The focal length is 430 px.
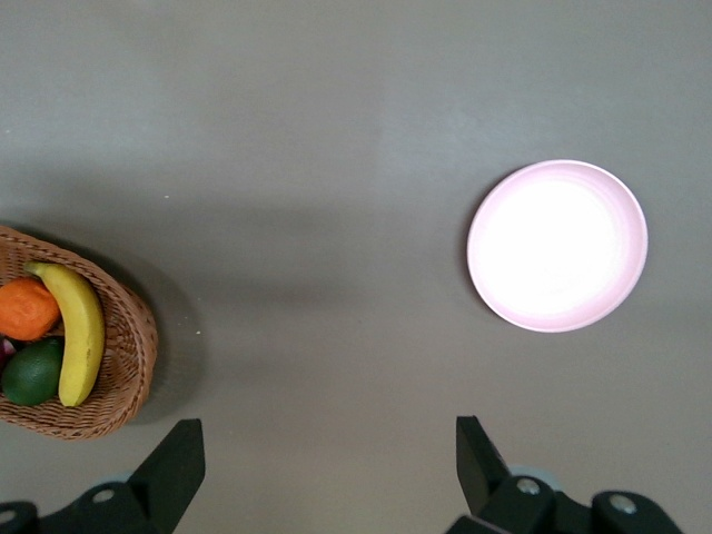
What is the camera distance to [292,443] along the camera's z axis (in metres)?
0.592

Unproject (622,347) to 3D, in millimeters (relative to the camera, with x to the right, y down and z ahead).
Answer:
(326, 98, 528)

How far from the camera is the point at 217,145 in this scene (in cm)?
51.9

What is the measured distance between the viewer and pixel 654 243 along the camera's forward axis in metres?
0.501

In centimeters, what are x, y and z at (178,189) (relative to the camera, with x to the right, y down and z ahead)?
(-22.4, -9.8, 53.4)

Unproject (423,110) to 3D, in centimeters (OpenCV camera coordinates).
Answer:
(7.4, -18.1, 49.3)

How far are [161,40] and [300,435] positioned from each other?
1.727 ft

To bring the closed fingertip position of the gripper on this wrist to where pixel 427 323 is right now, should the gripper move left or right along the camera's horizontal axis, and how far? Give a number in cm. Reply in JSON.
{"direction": "right", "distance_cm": 9.8}

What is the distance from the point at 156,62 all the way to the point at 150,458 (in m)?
0.520

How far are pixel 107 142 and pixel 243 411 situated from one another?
15.26 inches

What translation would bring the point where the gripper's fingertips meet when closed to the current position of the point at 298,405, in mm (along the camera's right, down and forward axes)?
(-70, 125, 416)

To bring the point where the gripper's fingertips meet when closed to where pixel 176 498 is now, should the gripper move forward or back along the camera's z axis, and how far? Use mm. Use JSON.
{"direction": "back", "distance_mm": 37}

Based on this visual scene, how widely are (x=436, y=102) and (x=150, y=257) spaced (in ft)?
1.324

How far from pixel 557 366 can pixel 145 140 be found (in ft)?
1.920

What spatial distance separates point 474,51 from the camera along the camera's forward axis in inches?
18.75

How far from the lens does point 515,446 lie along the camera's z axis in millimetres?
566

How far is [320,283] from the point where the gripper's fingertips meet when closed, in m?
0.383

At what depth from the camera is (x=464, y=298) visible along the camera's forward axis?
1.746ft

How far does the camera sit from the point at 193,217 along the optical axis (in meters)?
0.540

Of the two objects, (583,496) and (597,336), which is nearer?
(597,336)

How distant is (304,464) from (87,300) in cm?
35.4

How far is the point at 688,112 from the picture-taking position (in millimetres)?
471

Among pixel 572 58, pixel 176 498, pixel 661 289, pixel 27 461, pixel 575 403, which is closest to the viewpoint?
pixel 176 498

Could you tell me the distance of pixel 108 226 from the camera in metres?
0.550

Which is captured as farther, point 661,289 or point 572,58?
point 661,289

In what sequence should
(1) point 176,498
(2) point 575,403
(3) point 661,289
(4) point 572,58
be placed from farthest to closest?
1. (2) point 575,403
2. (3) point 661,289
3. (4) point 572,58
4. (1) point 176,498

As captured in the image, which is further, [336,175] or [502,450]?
[502,450]
